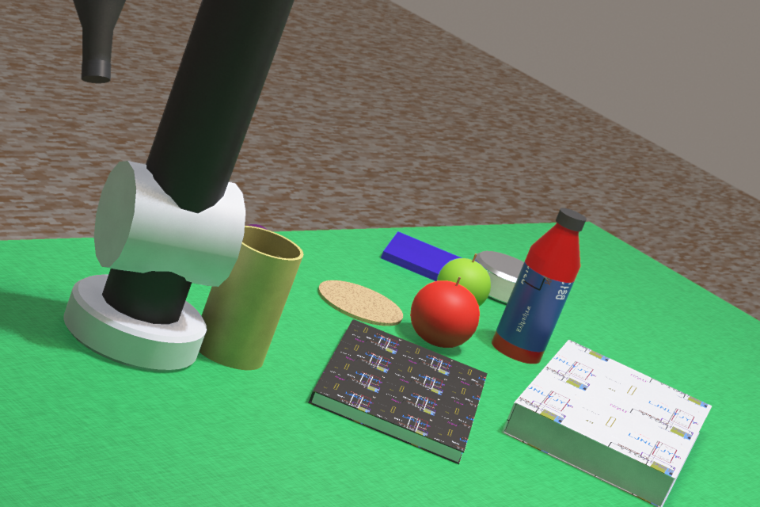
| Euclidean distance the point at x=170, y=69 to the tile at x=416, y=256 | 335cm |
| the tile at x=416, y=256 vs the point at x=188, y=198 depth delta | 57cm |
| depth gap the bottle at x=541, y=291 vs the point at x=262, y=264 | 30cm |
